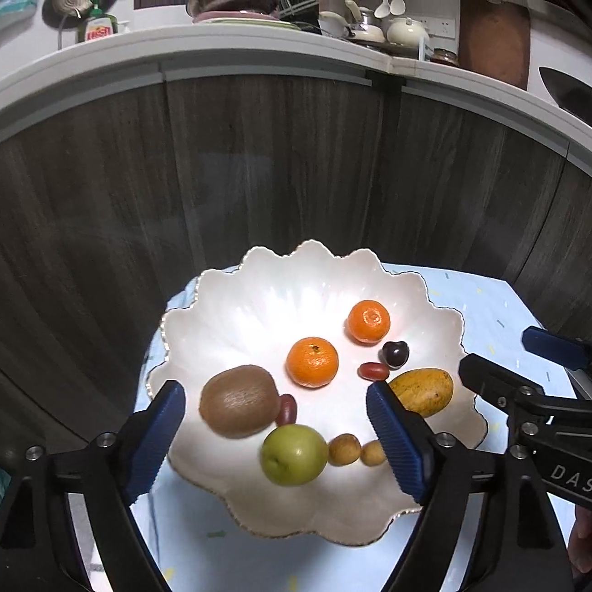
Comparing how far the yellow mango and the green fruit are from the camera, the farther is the yellow mango.
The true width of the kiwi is 6 centimetres.
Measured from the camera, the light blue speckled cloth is 33 centimetres away.
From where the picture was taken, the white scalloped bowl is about 28 centimetres away.
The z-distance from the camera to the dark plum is 26 centimetres.
